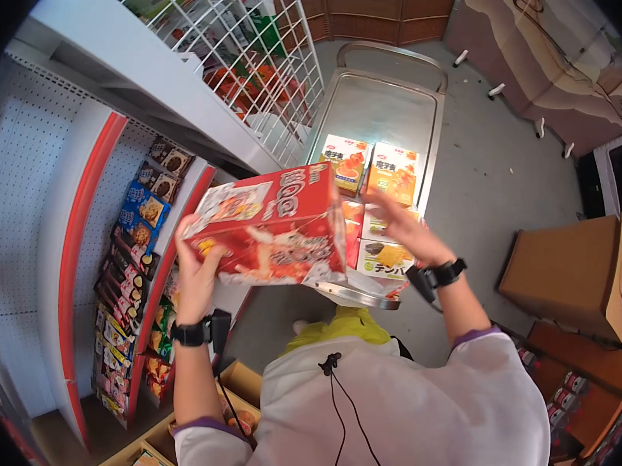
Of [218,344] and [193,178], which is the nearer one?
[218,344]

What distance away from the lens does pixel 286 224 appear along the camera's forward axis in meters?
0.254

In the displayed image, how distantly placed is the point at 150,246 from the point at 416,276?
0.660 m

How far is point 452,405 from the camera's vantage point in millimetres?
161

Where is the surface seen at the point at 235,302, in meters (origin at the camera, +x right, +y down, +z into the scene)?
(-0.476, 0.435, 1.406)

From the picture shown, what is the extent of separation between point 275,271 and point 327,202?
0.438 ft

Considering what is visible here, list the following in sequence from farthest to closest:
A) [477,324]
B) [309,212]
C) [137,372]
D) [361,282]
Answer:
[137,372]
[361,282]
[477,324]
[309,212]

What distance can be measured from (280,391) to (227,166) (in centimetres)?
138.4

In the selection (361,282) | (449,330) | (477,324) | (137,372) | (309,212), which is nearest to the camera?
(309,212)

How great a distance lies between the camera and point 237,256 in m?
0.315

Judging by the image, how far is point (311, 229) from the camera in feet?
0.842

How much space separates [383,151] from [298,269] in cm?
41.3

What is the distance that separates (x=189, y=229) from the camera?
302 millimetres

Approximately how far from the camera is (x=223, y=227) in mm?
281

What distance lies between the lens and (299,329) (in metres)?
1.413

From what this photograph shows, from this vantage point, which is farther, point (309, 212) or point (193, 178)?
point (193, 178)

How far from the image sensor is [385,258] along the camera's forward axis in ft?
1.933

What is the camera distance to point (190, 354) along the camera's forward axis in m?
0.282

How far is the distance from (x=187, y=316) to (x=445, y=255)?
0.395m

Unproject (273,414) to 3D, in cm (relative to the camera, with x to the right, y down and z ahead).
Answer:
(-6.1, 28.5, 29.3)

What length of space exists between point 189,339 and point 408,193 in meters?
0.568

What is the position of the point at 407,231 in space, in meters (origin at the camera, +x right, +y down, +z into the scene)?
(0.146, -0.002, 0.342)
